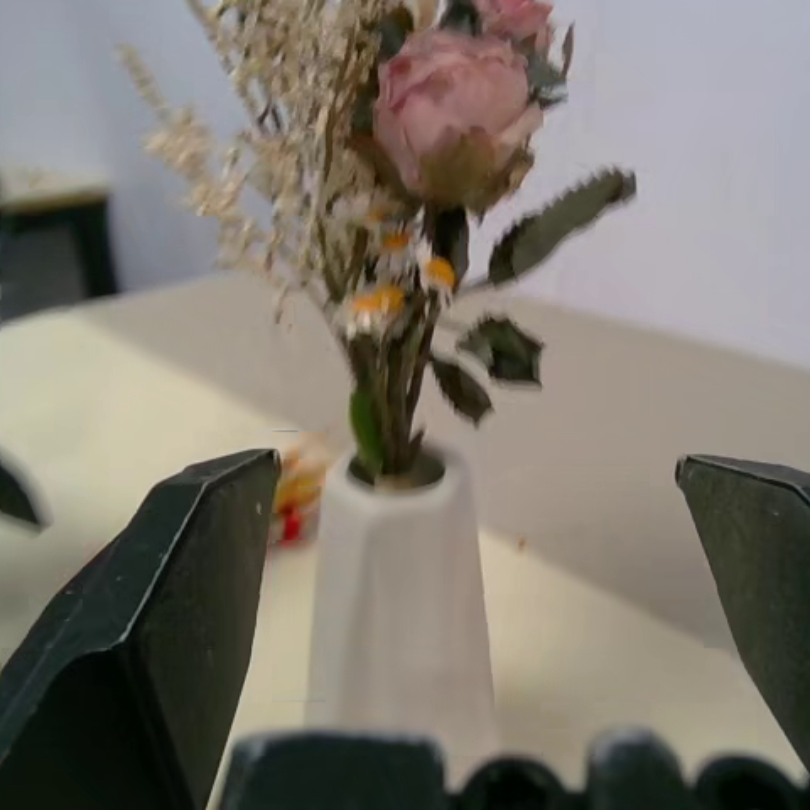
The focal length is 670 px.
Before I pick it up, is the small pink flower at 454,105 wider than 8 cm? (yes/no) No
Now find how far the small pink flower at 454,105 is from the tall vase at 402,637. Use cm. 14.4
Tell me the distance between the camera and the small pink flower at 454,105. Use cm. 14.7
